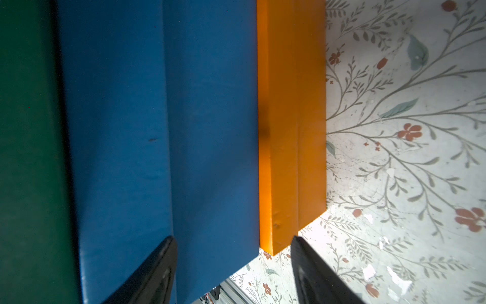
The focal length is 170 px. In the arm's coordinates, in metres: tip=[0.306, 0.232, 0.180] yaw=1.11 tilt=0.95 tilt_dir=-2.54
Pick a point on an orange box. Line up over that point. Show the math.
Orange box: pixel (291, 21)
Where the gripper would land: (347, 189)
Gap right in the picture ≈ -0.023 m
Gap up in the picture ≈ 0.157 m
Picture right, in the arm's axes = (cos(yaw), sin(yaw)) = (cos(1.11), sin(1.11)) = (0.445, 0.896)
Picture up, in the arm's axes = (-sin(yaw), cos(yaw)) = (-0.896, 0.445)
Move = gap right · picture right + gap up · picture up = -0.023 · (0.445, 0.896) + 0.157 · (-0.896, 0.445) = (-0.151, 0.049) m
Target = tip + move = (0.306, 0.232) + (-0.151, 0.049) = (0.155, 0.281) m
Length of the move = √((-0.151)² + 0.049²) = 0.159 m
Lined up to begin with (within 0.02 m)? 0.159 ≥ 0.02, so no
